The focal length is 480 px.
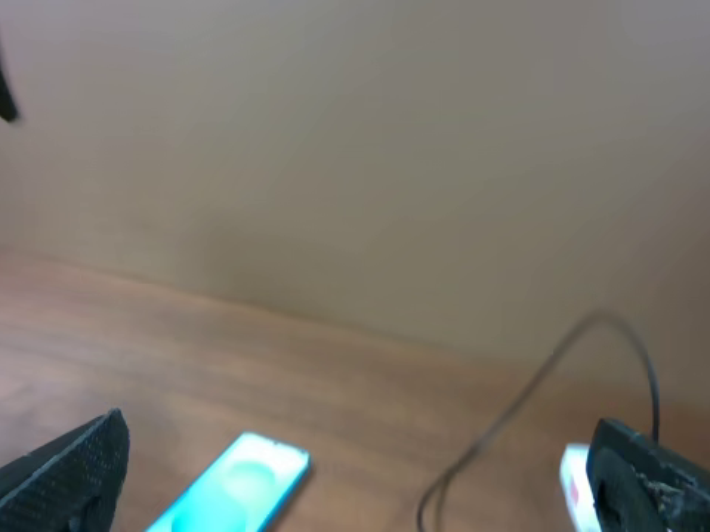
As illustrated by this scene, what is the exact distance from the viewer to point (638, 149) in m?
0.529

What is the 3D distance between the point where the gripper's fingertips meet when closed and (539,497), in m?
0.383

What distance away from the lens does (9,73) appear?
2.357ft

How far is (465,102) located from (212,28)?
339 mm

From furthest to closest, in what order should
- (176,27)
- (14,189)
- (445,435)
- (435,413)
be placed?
(14,189), (176,27), (435,413), (445,435)

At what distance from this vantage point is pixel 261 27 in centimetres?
60.0

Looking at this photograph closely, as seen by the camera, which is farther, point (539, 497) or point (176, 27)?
point (176, 27)

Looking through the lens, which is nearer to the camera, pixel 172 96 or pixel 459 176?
pixel 459 176

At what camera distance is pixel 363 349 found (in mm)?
626

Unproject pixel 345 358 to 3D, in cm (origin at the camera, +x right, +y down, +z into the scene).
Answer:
(-1.2, 11.5, 59.8)

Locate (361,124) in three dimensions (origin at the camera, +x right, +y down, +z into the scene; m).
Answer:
(0.008, -0.178, 0.602)

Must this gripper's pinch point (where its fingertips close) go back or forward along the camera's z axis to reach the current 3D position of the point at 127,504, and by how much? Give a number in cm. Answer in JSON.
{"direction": "forward", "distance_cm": 25.2}

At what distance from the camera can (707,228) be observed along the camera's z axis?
53.2 centimetres

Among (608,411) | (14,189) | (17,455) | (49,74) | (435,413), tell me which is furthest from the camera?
(14,189)

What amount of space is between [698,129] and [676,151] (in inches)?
1.16

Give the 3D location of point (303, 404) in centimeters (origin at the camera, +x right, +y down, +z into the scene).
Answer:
(-5.2, 14.2, 49.4)

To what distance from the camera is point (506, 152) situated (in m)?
0.567

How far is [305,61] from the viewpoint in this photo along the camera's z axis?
23.55 inches

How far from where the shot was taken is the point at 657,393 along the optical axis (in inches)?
23.43

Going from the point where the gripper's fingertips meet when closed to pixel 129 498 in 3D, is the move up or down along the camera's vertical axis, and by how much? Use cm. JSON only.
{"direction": "down", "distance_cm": 13.7}

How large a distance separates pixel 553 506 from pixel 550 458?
65 millimetres

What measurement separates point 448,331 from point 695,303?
0.960 feet

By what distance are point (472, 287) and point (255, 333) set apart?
0.951 ft

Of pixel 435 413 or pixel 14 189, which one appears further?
pixel 14 189

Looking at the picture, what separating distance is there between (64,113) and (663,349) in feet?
2.904

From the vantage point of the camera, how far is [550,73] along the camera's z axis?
53.1 centimetres

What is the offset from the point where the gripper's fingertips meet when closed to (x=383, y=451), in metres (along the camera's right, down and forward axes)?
(0.026, 0.135, 0.343)
